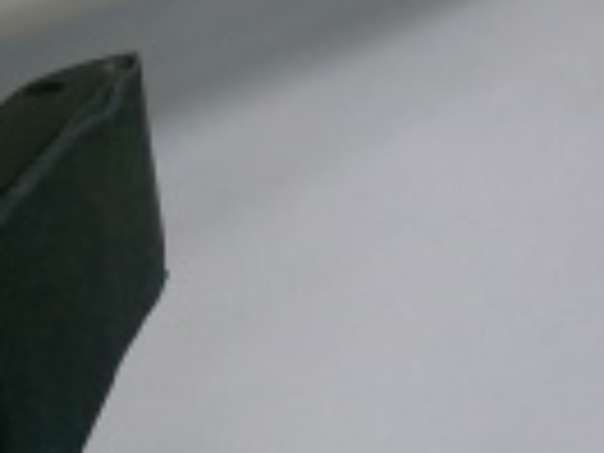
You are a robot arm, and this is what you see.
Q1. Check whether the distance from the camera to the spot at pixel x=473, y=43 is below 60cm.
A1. Yes.

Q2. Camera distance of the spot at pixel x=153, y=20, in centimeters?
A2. Approximately 30.4cm.

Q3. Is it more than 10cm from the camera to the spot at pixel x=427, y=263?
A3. Yes.

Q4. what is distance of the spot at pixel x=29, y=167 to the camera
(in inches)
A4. Approximately 3.3in.

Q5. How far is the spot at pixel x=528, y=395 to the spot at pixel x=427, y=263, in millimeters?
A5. The distance is about 46mm.

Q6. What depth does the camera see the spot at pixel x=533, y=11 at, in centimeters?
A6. Roughly 34.1cm.

